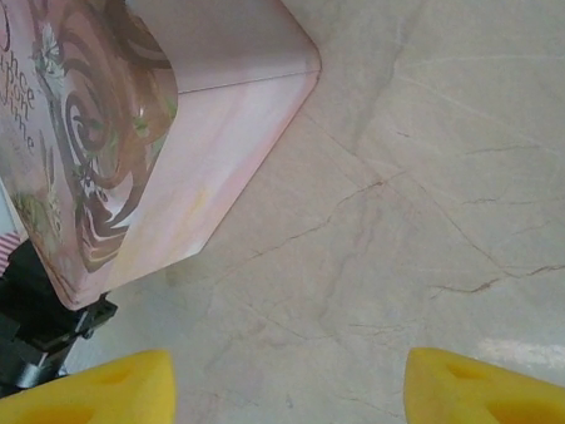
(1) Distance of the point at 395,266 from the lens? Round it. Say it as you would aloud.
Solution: twenty centimetres
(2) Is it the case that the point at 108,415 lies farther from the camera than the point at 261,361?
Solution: no
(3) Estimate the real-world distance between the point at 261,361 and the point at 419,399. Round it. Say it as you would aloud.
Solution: twenty-three centimetres
